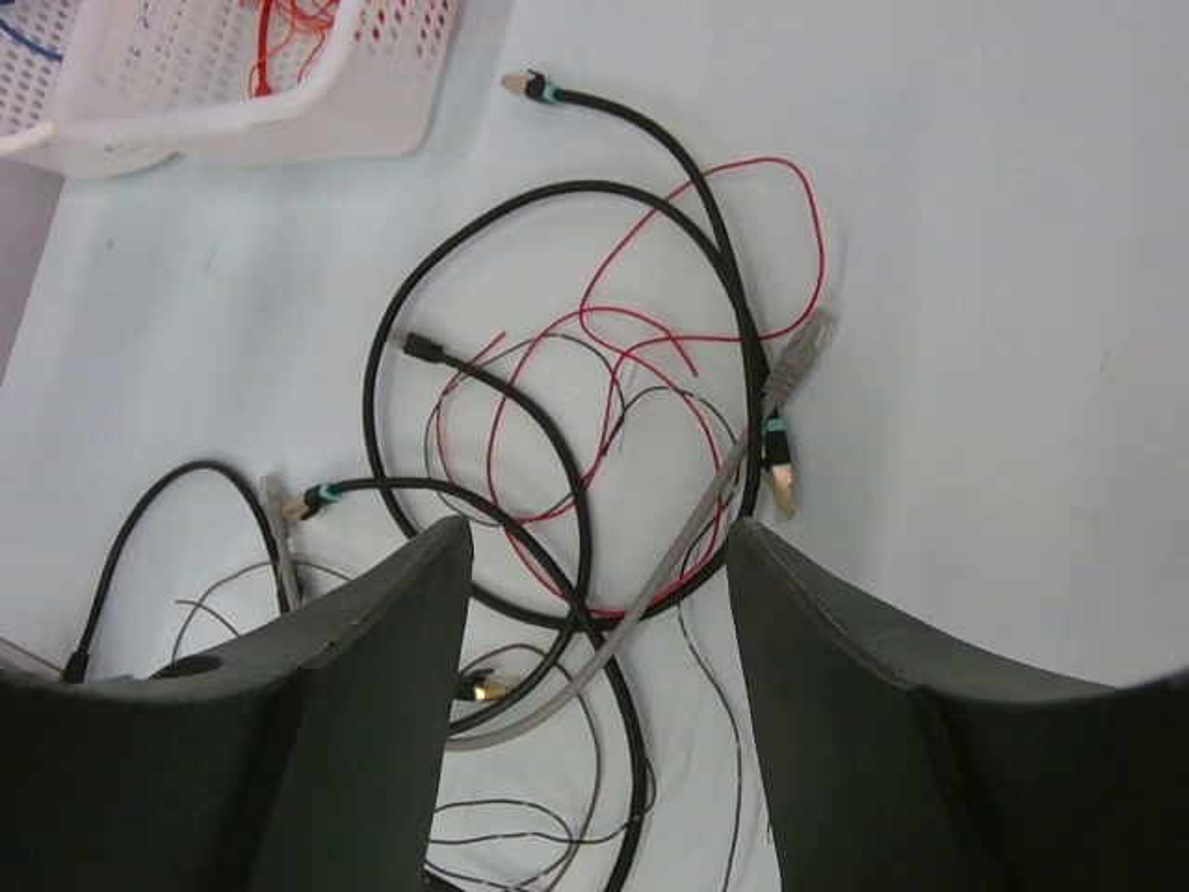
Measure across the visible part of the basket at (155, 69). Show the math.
Actual size ≈ 24.6 cm
Edges: (60, 81), (437, 81)
Size in the image = 437 - 60 = 377 px
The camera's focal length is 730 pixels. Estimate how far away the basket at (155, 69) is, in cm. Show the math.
Depth = focal length * actual size / size in the image = 730 * 24.6 / 377 = 47.6 cm
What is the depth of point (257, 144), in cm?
44.4
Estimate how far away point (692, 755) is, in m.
0.31
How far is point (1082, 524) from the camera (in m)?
0.27
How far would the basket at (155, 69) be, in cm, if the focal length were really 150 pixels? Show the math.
Depth = focal length * actual size / size in the image = 150 * 24.6 / 377 = 9.8 cm
